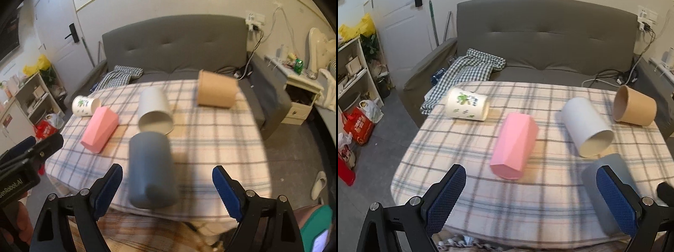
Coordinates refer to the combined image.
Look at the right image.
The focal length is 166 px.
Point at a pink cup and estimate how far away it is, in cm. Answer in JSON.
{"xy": [514, 146], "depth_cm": 23.7}
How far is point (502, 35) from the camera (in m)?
0.907
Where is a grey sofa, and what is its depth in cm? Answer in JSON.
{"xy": [544, 43], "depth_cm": 90.4}
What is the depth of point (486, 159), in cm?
27.9
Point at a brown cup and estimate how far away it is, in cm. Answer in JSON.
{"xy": [634, 109], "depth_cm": 30.5}
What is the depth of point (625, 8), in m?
0.754
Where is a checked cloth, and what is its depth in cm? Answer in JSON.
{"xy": [472, 69], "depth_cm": 82.3}
